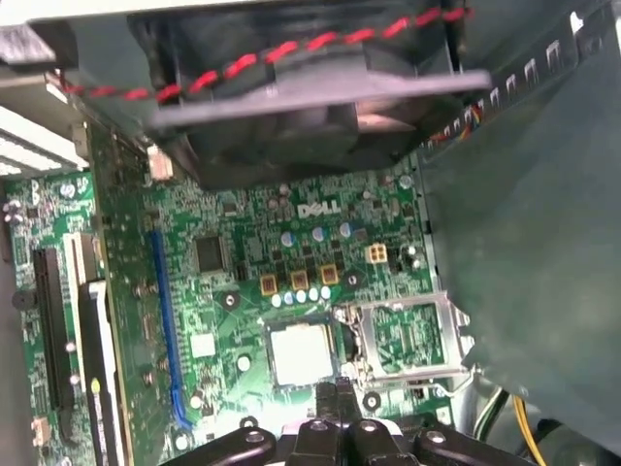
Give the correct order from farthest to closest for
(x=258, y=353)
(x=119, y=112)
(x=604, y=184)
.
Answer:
(x=258, y=353) > (x=119, y=112) > (x=604, y=184)

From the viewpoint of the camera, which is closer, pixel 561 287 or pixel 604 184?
pixel 604 184

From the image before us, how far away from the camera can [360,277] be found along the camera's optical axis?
238mm

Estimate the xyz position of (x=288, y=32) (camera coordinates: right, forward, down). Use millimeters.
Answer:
(-6, 98, -53)

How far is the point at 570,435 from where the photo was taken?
0.256 metres

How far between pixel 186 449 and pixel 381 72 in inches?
8.92

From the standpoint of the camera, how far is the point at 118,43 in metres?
0.102

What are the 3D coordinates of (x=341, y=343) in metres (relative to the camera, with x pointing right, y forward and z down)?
(0.018, 0.233, 0.064)

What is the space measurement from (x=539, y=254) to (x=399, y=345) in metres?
0.112

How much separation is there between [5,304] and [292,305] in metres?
0.162

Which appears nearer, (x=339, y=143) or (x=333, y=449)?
(x=333, y=449)

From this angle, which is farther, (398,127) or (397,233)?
(397,233)

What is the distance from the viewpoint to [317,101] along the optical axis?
9.5 centimetres

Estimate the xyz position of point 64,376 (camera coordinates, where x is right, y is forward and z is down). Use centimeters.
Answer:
(-13.6, 21.0, 7.7)

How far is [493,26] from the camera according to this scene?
0.135m

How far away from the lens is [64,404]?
20.9 cm

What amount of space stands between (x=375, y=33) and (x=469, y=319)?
16.9cm

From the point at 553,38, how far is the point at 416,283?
0.150 metres

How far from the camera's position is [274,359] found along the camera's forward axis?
22.6cm

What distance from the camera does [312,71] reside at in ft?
0.313

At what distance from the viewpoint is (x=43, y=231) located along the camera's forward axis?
0.221m

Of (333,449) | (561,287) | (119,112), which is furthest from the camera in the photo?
(119,112)

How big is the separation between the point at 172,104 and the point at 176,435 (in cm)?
19.9
